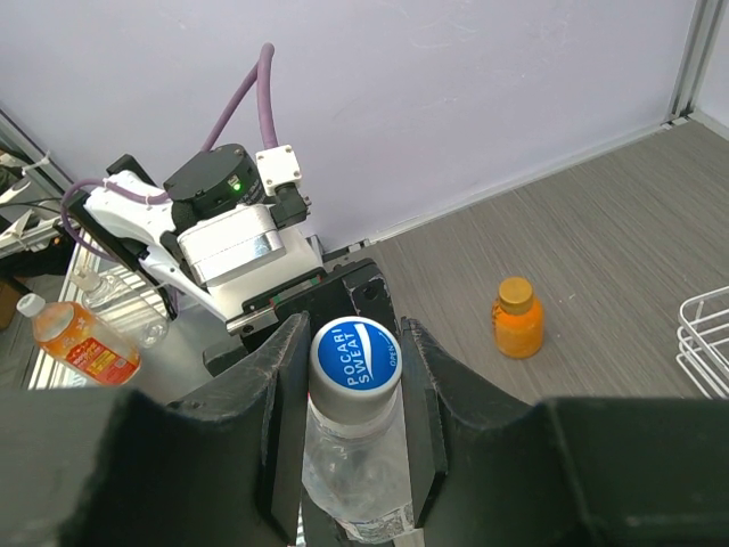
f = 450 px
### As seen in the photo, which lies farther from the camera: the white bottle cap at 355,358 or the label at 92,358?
When the white bottle cap at 355,358 and the label at 92,358 are compared by camera distance, the farther is the label.

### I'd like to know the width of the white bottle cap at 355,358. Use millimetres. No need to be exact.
A grasp on the white bottle cap at 355,358 requires a jaw opening of about 26 mm.

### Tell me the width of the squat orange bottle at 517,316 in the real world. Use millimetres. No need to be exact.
In reality, the squat orange bottle at 517,316 is 58 mm wide.

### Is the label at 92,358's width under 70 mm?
Yes.

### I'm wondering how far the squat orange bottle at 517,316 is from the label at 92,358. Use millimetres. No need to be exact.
The Euclidean distance from the label at 92,358 to the squat orange bottle at 517,316 measures 627 mm.

